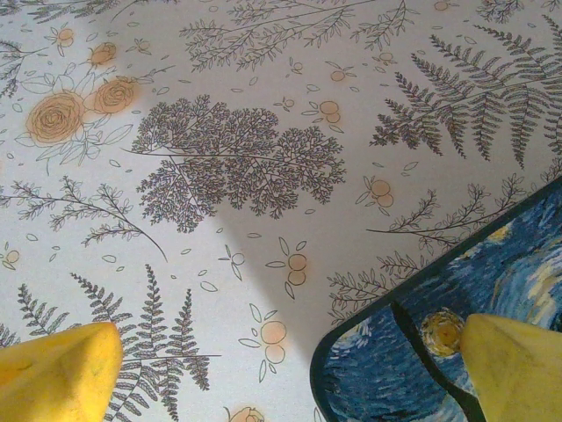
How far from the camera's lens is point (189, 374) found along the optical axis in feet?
0.549

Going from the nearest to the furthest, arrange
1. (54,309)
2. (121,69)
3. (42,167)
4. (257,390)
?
(257,390), (54,309), (42,167), (121,69)

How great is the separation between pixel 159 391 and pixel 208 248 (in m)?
0.074

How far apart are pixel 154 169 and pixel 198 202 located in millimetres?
37

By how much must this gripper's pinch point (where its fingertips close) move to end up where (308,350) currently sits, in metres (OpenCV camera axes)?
(0.010, 0.033, 0.073)

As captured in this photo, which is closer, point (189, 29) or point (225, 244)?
point (225, 244)

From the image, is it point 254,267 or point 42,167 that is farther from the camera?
point 42,167

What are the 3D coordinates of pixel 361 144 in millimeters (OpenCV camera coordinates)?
(45, -39, 200)

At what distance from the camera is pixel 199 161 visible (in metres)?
0.205

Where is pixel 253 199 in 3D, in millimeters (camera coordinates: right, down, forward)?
(-17, -7, 195)

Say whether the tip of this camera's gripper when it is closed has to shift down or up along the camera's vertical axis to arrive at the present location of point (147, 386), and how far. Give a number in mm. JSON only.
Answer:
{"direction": "down", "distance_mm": 52}

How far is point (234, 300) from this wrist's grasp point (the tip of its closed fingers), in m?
0.089

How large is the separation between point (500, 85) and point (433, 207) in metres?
0.091

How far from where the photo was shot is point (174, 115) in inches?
8.57

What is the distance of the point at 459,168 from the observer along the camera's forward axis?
0.190 meters

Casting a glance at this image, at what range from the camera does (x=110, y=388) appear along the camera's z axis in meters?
0.091

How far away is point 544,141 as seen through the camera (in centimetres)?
19.0

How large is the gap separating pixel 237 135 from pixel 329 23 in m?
0.104

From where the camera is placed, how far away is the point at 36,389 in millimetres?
65

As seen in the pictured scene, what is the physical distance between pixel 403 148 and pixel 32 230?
0.223 metres

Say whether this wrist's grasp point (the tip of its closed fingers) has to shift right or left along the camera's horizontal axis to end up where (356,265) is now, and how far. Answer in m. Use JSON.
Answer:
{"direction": "right", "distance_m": 0.036}

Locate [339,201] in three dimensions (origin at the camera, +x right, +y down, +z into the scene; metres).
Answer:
(0.031, -0.005, 0.190)

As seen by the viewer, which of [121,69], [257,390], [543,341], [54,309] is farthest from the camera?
[121,69]

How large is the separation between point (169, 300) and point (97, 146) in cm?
11.1

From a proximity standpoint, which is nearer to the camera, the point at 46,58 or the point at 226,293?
the point at 226,293

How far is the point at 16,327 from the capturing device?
0.182 metres

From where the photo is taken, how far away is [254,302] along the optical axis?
0.577 ft
